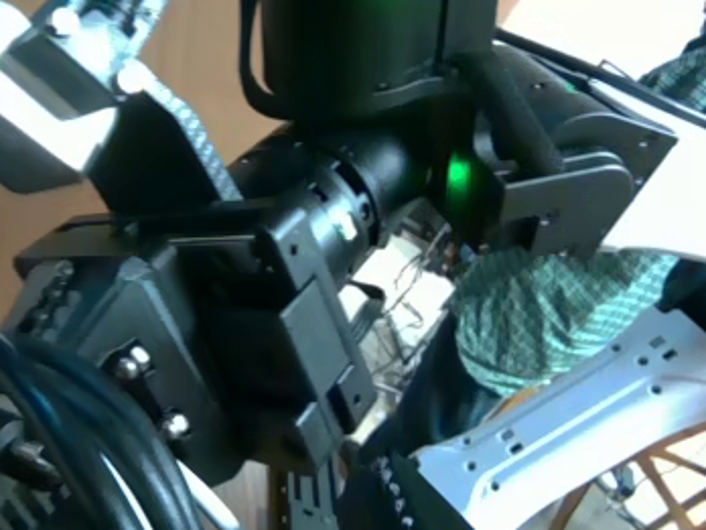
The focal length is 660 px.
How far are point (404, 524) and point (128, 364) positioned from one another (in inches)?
3.90

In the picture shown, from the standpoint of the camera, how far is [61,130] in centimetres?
14.4

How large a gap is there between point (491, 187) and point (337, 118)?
0.057 meters

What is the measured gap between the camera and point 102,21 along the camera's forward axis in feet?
0.470

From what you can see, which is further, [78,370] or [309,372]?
[309,372]

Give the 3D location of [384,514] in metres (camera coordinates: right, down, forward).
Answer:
(0.003, 0.027, 0.072)

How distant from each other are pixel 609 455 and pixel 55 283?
0.368 m

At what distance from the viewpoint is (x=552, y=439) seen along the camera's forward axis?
42.5 centimetres

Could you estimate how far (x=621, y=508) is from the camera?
290.4 centimetres

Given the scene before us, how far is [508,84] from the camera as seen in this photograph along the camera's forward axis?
22.0 centimetres

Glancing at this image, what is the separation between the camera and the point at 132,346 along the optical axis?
15.2 centimetres

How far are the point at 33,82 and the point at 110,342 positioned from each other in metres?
0.062

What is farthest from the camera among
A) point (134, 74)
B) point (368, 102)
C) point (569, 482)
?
point (569, 482)

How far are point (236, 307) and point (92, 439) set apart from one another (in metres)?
0.081

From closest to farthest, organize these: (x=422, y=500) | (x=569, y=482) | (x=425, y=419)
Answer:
(x=422, y=500)
(x=569, y=482)
(x=425, y=419)

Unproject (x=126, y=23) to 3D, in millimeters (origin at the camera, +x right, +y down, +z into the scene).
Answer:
(-53, -57, 148)

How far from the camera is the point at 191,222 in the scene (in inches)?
6.48

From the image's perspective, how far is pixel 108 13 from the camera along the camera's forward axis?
0.144 m

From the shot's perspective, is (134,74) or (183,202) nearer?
(134,74)

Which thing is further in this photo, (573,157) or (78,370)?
(573,157)

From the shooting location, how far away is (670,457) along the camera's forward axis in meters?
2.832

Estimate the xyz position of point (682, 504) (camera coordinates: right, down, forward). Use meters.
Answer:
(1.249, 0.922, 2.779)

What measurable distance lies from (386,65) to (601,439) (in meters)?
0.309
